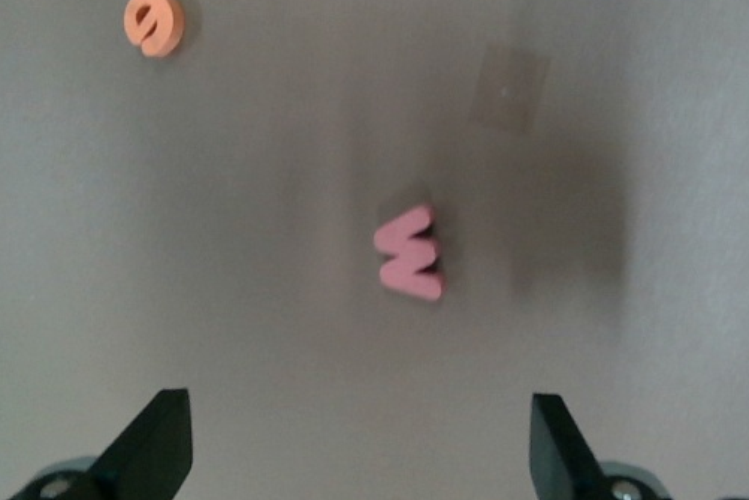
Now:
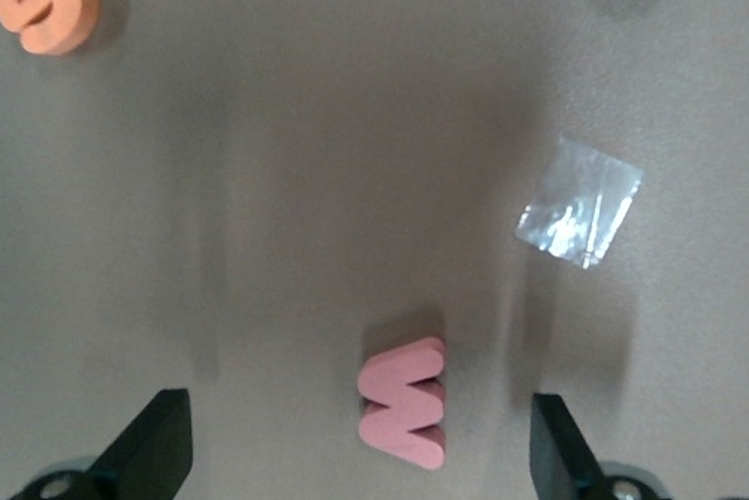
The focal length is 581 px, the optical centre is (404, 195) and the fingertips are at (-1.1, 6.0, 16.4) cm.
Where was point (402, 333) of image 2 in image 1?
[402, 205]
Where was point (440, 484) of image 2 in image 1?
[442, 314]
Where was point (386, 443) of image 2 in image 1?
[399, 285]
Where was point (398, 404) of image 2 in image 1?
[403, 253]
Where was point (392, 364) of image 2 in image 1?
[395, 225]
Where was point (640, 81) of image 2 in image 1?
out of view
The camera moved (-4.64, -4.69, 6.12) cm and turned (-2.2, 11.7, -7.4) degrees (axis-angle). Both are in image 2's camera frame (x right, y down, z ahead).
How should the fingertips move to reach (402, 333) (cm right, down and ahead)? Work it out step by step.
Match in image 1: (402, 205)
Lens distortion: small
Without the rotation = (402, 205) rotated by (2.2, -11.7, 7.4) degrees = (282, 175)
Disparity in y = 175 - 333 = -158 px
Pixels from centre = 175 - 195 = -20 px
Depth = (focal length * move down - pixels from centre * move ahead) / disparity = (581 * (-4.69) - (-20) * 6.12) / (-158) = (-2724.89 - (-122.4)) / (-158) = -2602.49 / (-158) = 16.5 cm
Right of the camera = (x - centre x) * depth / focal length = (402 - 404) * 16.5 / 581 = -0.1 cm
Down from the camera = (y - centre y) * depth / focal length = (333 - 195) * 16.5 / 581 = 3.9 cm
From the fingertips = (right, down, depth) - fingertips = (-0.1, 3.9, 16.5) - (-1.1, 6.0, 16.4) = (1.0, -2.1, 0.1) cm
Is that point where the fingertips would close? no
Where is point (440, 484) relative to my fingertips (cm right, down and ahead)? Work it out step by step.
Match in image 1: (442, 314)
Lens distortion: small
Without the rotation = (442, 314) rotated by (2.2, -11.7, 7.4) degrees = (309, 288)
Disparity in y = 288 - 484 = -196 px
Pixels from centre = 288 - 195 = 93 px
Depth = (focal length * move down - pixels from centre * move ahead) / disparity = (581 * (-4.69) - 93 * 6.12) / (-196) = (-2724.89 - 569.16) / (-196) = -3294.05 / (-196) = 16.8 cm
Right of the camera = (x - centre x) * depth / focal length = (440 - 404) * 16.8 / 581 = 1.0 cm
Down from the camera = (y - centre y) * depth / focal length = (484 - 195) * 16.8 / 581 = 8.4 cm
From the fingertips = (right, down, depth) - fingertips = (1.0, 8.4, 16.8) - (-1.1, 6.0, 16.4) = (2.1, 2.4, 0.4) cm
Is that point where the fingertips would close? no
